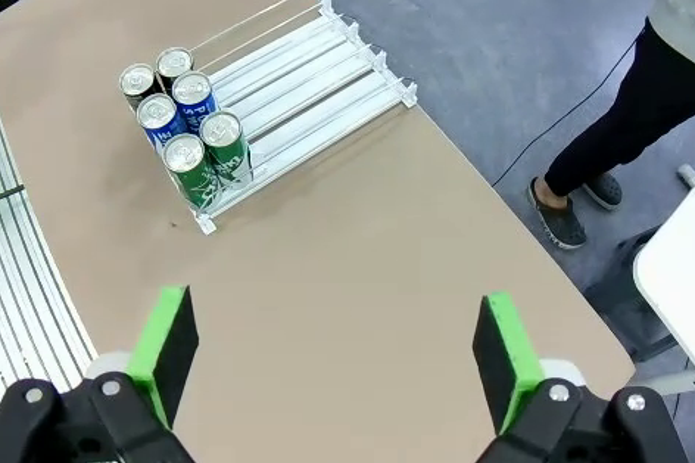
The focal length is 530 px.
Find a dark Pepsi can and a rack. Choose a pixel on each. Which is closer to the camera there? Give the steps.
Dark Pepsi can: at (158, 115), depth ≈ 64.8 cm
Rack: at (315, 83), depth ≈ 82.9 cm
Compare the depths: 64.8 < 82.9
Closer to the camera: dark Pepsi can
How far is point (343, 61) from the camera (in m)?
0.848
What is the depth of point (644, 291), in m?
0.679
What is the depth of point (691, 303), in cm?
66.1
